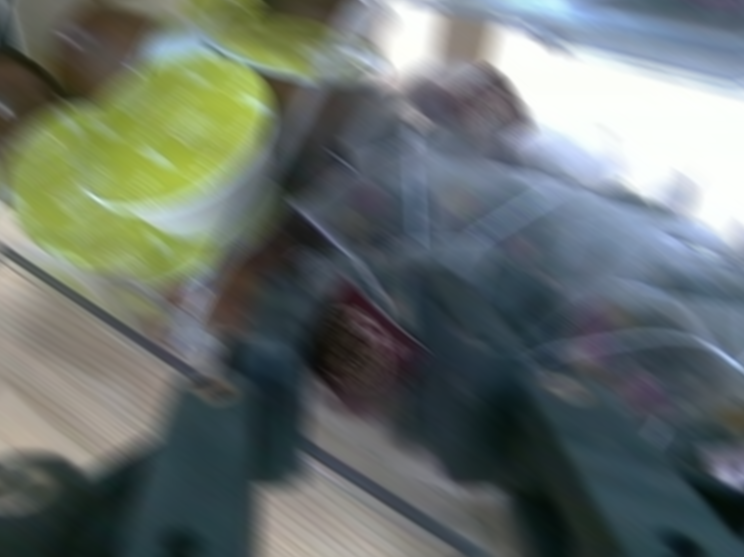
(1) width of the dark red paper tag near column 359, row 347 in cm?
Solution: ~1.7 cm
